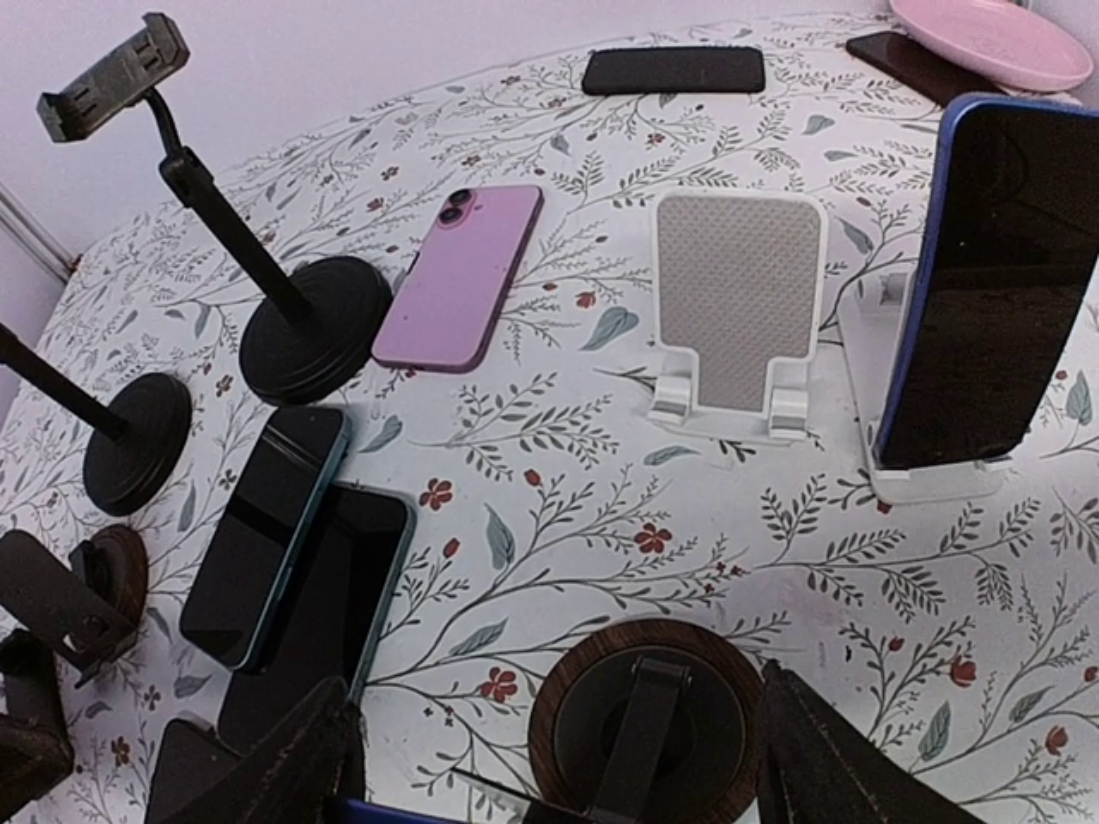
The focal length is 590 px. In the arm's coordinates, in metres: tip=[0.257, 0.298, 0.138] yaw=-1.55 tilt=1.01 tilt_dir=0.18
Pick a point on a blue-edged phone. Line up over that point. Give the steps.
Blue-edged phone: pixel (299, 450)
Going straight down, the gripper lands at: (637, 717)
Error right in the image: about -0.168 m
Error up in the image: about 0.134 m
Image right, in the arm's axes = (cos(yaw), sin(yaw)) = (cos(-1.55), sin(-1.55)) = (0.021, -1.000)
Image up, in the arm's axes = (-sin(yaw), cos(yaw)) = (1.000, 0.021)
Move = error right * image right + error up * image up = -0.168 * (0.021, -1.000) + 0.134 * (1.000, 0.021) = (0.130, 0.171) m
Goal = tip + move = (0.257, 0.298) + (0.130, 0.171) = (0.387, 0.469) m
Length of the move = sqrt(0.130^2 + 0.171^2) = 0.215 m
Lined up to begin with (within 0.02 m)? 0.215 >= 0.02, so no
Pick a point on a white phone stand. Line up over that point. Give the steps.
White phone stand: pixel (739, 256)
Going straight down, the gripper lands at: (637, 717)
Error right in the image: about 0.058 m
Error up in the image: about 0.147 m
Image right, in the arm's axes = (cos(yaw), sin(yaw)) = (cos(-1.55), sin(-1.55)) = (0.021, -1.000)
Image up, in the arm's axes = (-sin(yaw), cos(yaw)) = (1.000, 0.021)
Move = error right * image right + error up * image up = 0.058 * (0.021, -1.000) + 0.147 * (1.000, 0.021) = (0.148, -0.055) m
Goal = tip + move = (0.257, 0.298) + (0.148, -0.055) = (0.405, 0.243) m
Length of the move = sqrt(0.148^2 + (-0.055)^2) = 0.158 m
Lined up to begin with (within 0.02 m)? 0.158 >= 0.02, so no
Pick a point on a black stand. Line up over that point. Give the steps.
Black stand: pixel (139, 436)
Going straight down, the gripper lands at: (637, 717)
Error right in the image: about -0.322 m
Error up in the image: about 0.162 m
Image right, in the arm's axes = (cos(yaw), sin(yaw)) = (cos(-1.55), sin(-1.55)) = (0.021, -1.000)
Image up, in the arm's axes = (-sin(yaw), cos(yaw)) = (1.000, 0.021)
Move = error right * image right + error up * image up = -0.322 * (0.021, -1.000) + 0.162 * (1.000, 0.021) = (0.155, 0.325) m
Goal = tip + move = (0.257, 0.298) + (0.155, 0.325) = (0.412, 0.623) m
Length of the move = sqrt(0.155^2 + 0.325^2) = 0.360 m
Lined up to begin with (within 0.02 m)? 0.360 >= 0.02, so no
